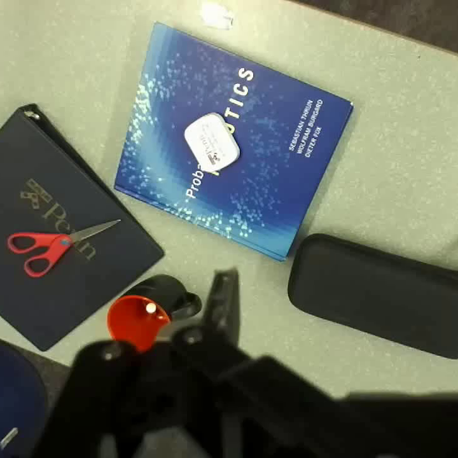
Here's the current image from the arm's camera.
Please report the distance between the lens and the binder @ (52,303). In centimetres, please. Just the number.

70.0

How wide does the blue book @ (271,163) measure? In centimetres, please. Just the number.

23.6

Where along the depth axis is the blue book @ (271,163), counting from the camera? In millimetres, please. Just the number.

540

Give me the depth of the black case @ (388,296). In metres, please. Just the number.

0.549

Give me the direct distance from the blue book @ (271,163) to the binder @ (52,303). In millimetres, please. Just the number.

410

